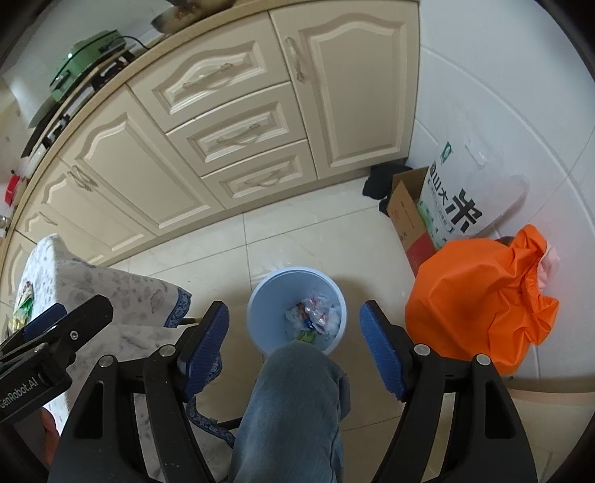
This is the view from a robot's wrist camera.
Depth ordering question: the point at 444,328 in front of the point at 207,113 relative to the camera? Reply YES or NO.
YES

What's the range from the camera to the point at 270,227? (Unit: inches) Tell me briefly.
About 37.6 inches from the camera.

How far away from the viewer does the point at 254,281 sit? (Unit: inches) Tell me briefly.
Looks like 34.4 inches.

Give me the depth of the point at 157,311. (Unit: inches) Tell me briefly.
Roughly 14.3 inches.

